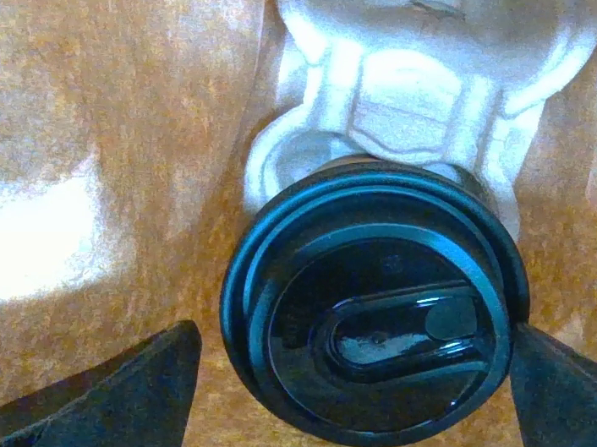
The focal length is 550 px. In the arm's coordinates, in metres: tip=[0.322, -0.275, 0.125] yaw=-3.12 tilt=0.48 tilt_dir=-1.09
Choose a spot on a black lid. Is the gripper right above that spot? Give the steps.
Black lid: at (377, 296)
Spot straight below the gripper: (354, 340)
Gap right in the image ≈ 0.006 m
Gap up in the image ≈ 0.015 m
Image right, in the arm's axes = (cos(yaw), sin(yaw)) = (cos(-3.12), sin(-3.12)) = (-1.000, -0.022)
Image up, in the arm's axes = (-sin(yaw), cos(yaw)) = (0.022, -1.000)
Move = gap right · image right + gap up · image up = 0.006 · (-1.000, -0.022) + 0.015 · (0.022, -1.000) = (-0.006, -0.015) m
New position = tip + move = (0.322, -0.275) + (-0.006, -0.015) = (0.316, -0.290) m
Length of the move = √((-0.006)² + (-0.015)²) = 0.016 m
Lined up (within 0.02 m)? 0.016 < 0.02, so yes
